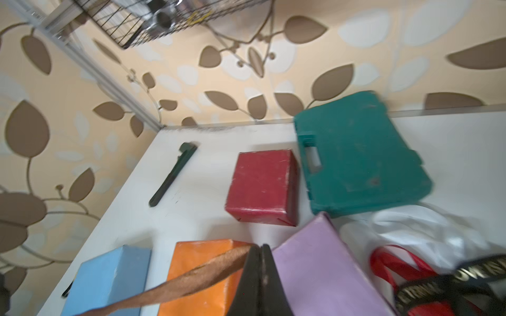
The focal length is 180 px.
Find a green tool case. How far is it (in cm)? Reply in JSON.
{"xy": [369, 174], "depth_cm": 30.5}
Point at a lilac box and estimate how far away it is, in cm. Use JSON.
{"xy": [327, 286], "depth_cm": 22.9}
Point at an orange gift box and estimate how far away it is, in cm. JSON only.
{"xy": [209, 302], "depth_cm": 27.5}
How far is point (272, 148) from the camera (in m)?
0.49
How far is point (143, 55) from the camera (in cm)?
55.3
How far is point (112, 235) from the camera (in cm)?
55.9
